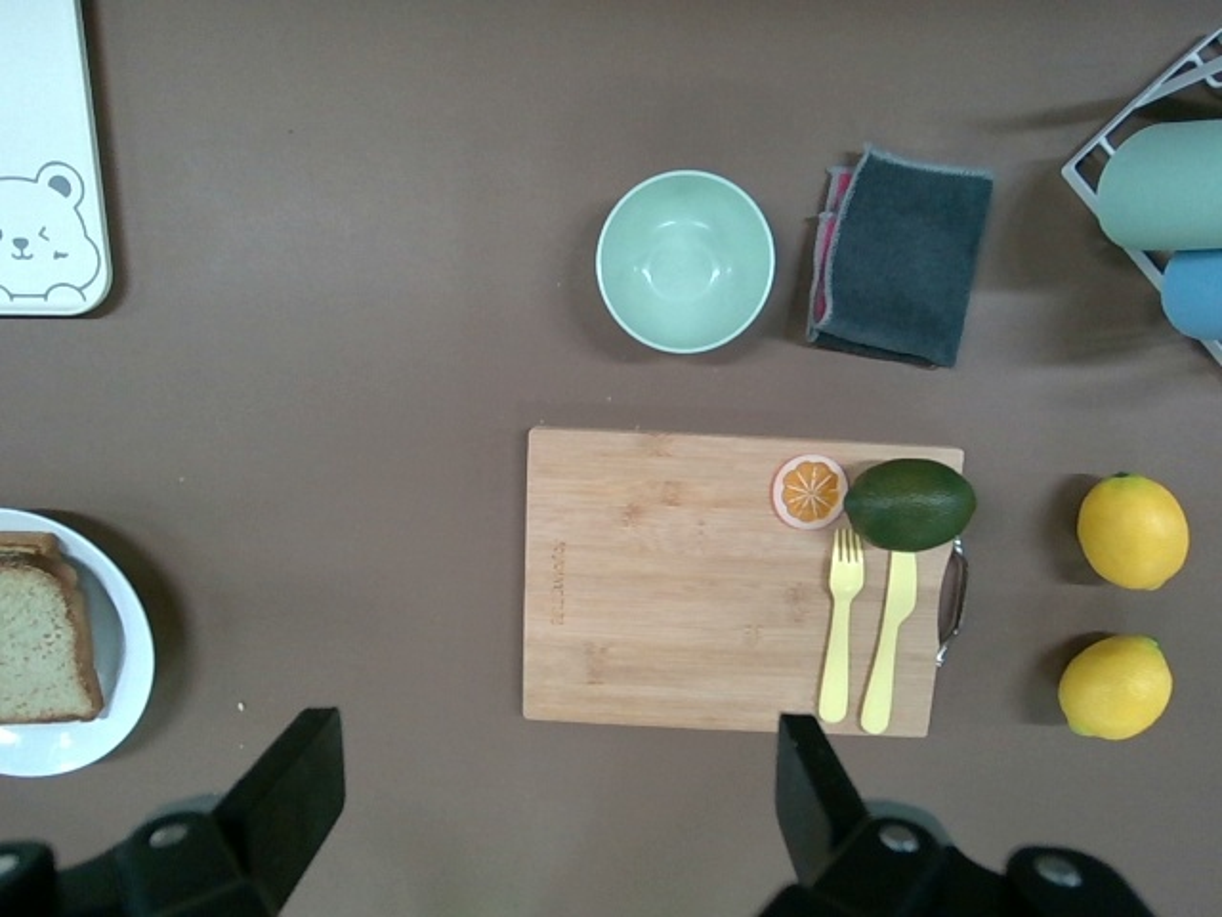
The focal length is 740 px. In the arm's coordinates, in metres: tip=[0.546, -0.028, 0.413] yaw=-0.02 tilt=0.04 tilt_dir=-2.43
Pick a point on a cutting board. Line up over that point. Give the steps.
Cutting board: at (676, 612)
Where the gripper would land: (613, 463)
Error right in the picture ≈ 0.048 m
Error up in the picture ≈ -0.118 m
Picture right, in the arm's axes = (cos(yaw), sin(yaw)) = (cos(-0.02), sin(-0.02)) = (1.000, -0.020)
Picture up, in the arm's axes = (-sin(yaw), cos(yaw)) = (0.020, 1.000)
Move = error right * picture right + error up * picture up = 0.048 * (1.000, -0.020) + (-0.118) * (0.020, 1.000) = (0.046, -0.119) m
Goal = tip + move = (0.546, -0.028) + (0.046, -0.119) = (0.592, -0.147) m
Length of the move = sqrt(0.046^2 + (-0.119)^2) = 0.128 m
Already lined up (within 0.02 m)? 0.128 >= 0.02, so no
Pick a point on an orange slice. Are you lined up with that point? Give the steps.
Orange slice: at (808, 486)
Where the gripper would land: (613, 463)
Error right in the picture ≈ 0.146 m
Error up in the picture ≈ -0.017 m
Picture right, in the arm's axes = (cos(yaw), sin(yaw)) = (cos(-0.02), sin(-0.02)) = (1.000, -0.020)
Picture up, in the arm's axes = (-sin(yaw), cos(yaw)) = (0.020, 1.000)
Move = error right * picture right + error up * picture up = 0.146 * (1.000, -0.020) + (-0.017) * (0.020, 1.000) = (0.146, -0.020) m
Goal = tip + move = (0.546, -0.028) + (0.146, -0.020) = (0.692, -0.048) m
Length of the move = sqrt(0.146^2 + (-0.020)^2) = 0.147 m
Lined up (within 0.02 m)? 0.147 >= 0.02, so no
